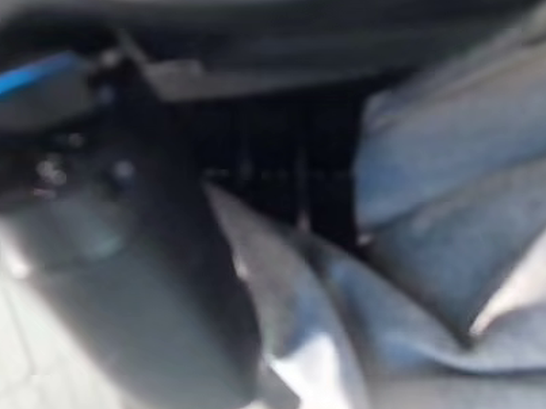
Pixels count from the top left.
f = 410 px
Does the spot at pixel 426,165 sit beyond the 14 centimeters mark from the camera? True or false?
false
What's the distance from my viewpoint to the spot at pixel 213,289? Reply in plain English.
6.2 centimeters, roughly.
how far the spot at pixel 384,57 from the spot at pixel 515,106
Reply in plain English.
The distance is about 3.1 centimeters.
